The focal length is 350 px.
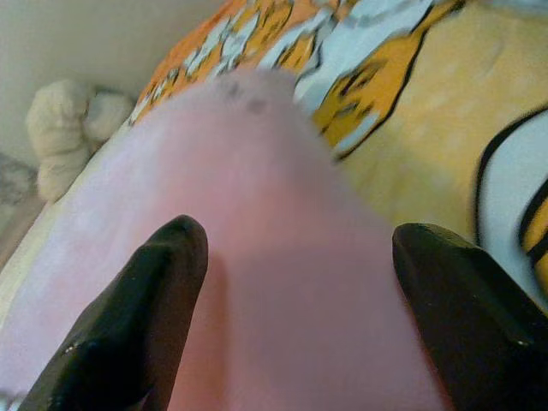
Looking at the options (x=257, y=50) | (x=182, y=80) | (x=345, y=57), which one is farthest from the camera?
(x=182, y=80)

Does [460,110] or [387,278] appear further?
[460,110]

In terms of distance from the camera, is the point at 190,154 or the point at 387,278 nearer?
the point at 387,278

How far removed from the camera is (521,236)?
154 mm

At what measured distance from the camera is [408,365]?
8.9 cm

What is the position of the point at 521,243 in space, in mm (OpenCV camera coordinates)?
(111, 18, 153)

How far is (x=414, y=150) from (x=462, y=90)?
55mm

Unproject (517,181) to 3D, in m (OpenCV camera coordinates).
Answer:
(0.122, -0.010, 0.169)

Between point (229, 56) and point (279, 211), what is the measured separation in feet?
1.975

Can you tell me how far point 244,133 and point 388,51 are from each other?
18.2cm

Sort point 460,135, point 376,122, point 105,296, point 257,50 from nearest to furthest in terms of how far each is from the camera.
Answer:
point 105,296 < point 460,135 < point 376,122 < point 257,50

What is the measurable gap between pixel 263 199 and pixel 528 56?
223mm

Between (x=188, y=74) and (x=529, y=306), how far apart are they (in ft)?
2.752

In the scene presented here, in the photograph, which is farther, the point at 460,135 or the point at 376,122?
the point at 376,122

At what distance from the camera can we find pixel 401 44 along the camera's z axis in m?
0.289

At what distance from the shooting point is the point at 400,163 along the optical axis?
0.731 ft

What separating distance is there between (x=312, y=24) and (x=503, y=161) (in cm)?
33.4

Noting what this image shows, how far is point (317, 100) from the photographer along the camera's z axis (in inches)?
12.63

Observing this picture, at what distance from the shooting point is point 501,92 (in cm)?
21.4

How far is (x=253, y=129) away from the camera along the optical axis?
18.3 cm

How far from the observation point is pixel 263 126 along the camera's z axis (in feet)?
0.604

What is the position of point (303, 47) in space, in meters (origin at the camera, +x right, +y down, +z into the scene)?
(0.039, -0.186, 0.413)

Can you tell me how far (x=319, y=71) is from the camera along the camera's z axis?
1.148 ft
